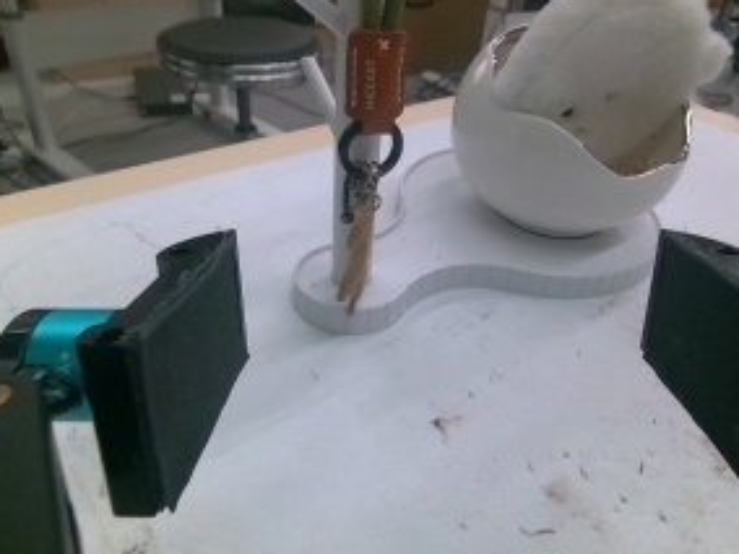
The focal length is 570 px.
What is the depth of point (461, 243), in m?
0.318
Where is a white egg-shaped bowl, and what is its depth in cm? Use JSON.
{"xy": [532, 172], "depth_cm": 28.9}
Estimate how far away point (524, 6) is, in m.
2.335
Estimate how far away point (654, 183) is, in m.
0.291
